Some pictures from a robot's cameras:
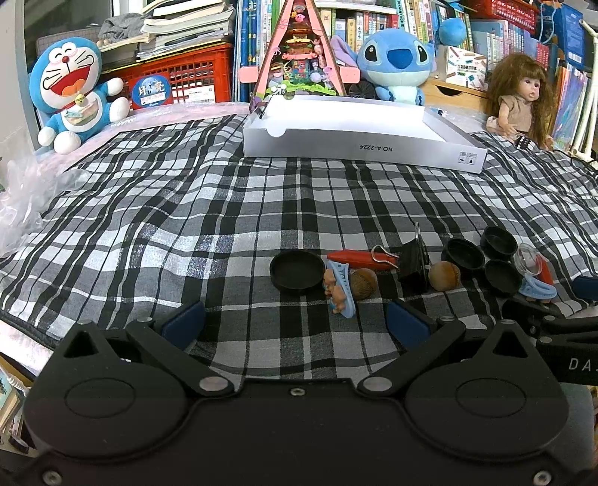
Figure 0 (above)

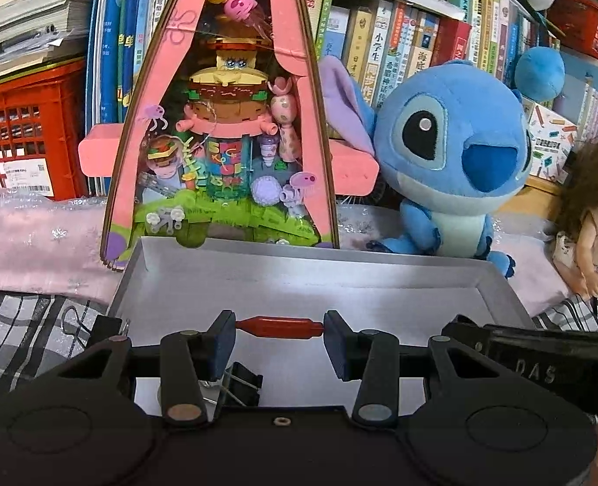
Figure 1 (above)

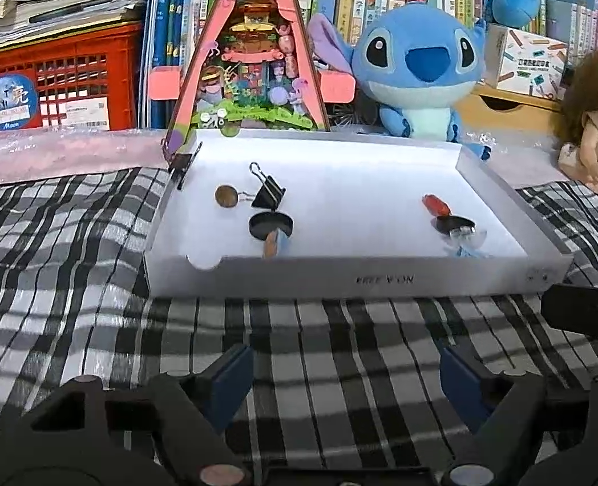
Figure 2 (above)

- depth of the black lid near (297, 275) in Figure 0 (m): 0.168
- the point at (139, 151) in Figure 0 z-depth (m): 0.319
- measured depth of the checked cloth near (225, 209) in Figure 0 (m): 0.222
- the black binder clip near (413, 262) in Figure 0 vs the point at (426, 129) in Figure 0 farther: point at (426, 129) in Figure 0
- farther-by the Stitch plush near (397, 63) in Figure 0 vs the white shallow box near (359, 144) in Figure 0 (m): 0.118
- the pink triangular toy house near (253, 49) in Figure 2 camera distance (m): 0.400
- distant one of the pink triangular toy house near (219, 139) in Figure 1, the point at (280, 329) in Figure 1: pink triangular toy house near (219, 139) in Figure 1
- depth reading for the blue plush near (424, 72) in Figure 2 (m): 0.402
